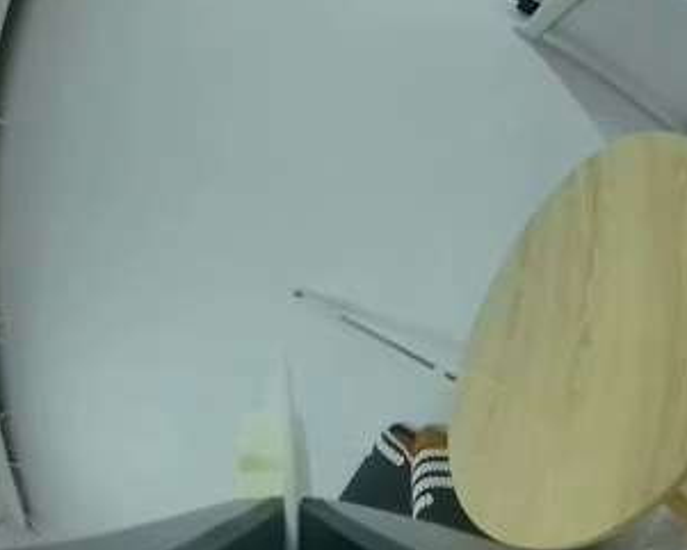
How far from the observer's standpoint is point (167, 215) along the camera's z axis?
3.627 ft

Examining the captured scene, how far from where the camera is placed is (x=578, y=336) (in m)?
0.383

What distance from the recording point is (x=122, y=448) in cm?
137.5

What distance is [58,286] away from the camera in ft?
3.994

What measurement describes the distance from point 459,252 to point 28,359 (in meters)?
2.057

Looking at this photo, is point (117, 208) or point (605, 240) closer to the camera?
point (605, 240)

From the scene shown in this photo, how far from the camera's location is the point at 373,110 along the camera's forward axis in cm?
98.2

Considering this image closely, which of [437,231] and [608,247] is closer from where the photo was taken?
[608,247]

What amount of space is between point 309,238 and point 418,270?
1.149 feet

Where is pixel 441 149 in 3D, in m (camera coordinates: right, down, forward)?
(0.283, -0.364, 0.987)

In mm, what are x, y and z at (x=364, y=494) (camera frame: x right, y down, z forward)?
(96, 840, 1171)

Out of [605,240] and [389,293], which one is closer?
[605,240]

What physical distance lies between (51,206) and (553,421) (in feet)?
5.598

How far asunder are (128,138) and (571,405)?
1382mm

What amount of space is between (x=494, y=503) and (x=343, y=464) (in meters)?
1.007

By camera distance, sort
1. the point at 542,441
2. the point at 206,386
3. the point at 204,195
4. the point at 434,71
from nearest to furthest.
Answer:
1. the point at 542,441
2. the point at 434,71
3. the point at 204,195
4. the point at 206,386

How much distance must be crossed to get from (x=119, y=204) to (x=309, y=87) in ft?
2.531

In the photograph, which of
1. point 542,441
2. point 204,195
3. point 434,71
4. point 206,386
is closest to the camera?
point 542,441

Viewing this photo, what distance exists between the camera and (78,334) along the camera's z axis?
1258 millimetres

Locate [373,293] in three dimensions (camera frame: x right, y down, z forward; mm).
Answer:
(94, 56, 1092)

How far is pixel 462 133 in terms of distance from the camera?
971 millimetres

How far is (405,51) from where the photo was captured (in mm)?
937

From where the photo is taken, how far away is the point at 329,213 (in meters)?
1.055
